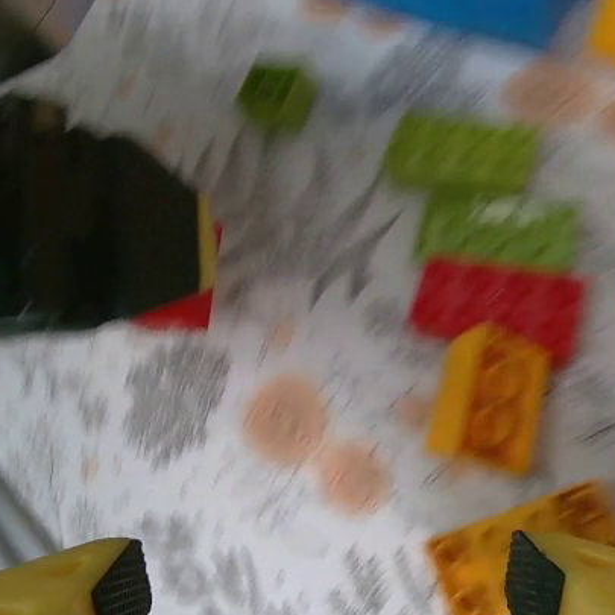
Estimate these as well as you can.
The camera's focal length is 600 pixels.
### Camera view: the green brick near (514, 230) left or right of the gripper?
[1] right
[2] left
[1] right

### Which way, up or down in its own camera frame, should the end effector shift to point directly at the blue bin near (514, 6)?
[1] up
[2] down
[1] up

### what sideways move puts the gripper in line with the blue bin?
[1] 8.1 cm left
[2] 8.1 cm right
[2] 8.1 cm right

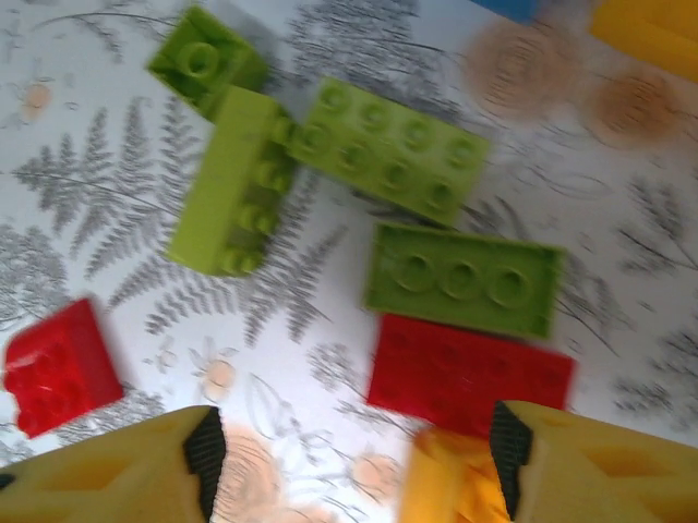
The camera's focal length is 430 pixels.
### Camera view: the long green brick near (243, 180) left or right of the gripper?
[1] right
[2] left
[2] left

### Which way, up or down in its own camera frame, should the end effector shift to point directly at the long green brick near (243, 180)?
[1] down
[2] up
[2] up

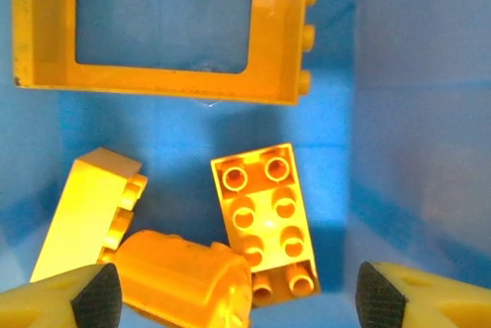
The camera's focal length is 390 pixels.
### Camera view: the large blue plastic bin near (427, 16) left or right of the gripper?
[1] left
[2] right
[2] right

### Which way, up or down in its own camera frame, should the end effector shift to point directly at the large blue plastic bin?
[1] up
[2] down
[1] up

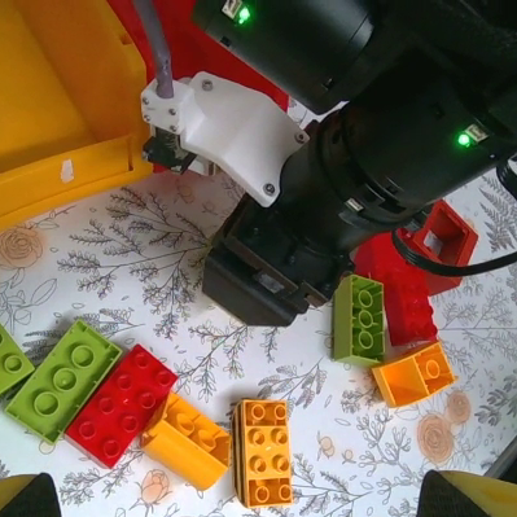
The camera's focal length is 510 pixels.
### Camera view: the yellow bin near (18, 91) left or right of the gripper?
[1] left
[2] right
[1] left

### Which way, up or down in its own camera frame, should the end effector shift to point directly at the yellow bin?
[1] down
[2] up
[2] up

